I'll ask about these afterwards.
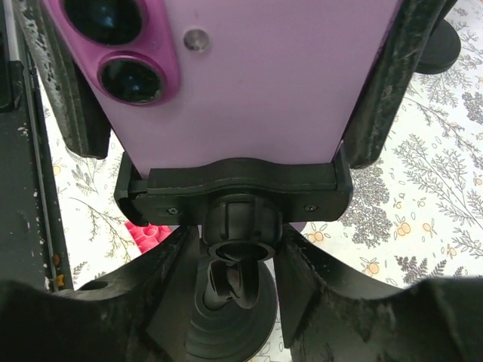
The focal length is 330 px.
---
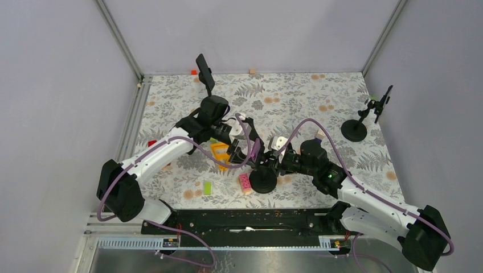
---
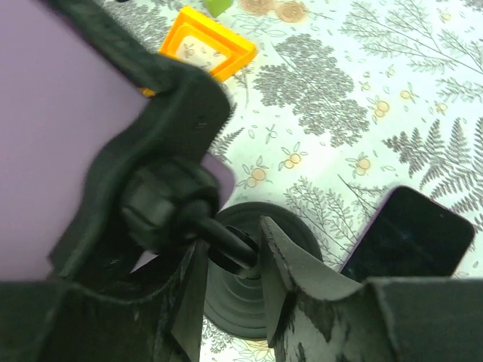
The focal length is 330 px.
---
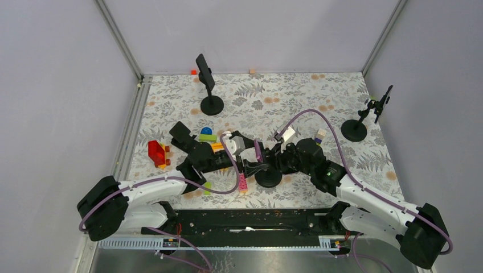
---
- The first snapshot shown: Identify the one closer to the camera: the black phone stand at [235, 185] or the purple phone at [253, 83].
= purple phone
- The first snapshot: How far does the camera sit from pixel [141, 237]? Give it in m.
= 0.295
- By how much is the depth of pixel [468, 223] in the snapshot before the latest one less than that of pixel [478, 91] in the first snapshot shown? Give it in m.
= 0.177
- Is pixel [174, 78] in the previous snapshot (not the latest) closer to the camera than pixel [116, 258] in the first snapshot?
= Yes.
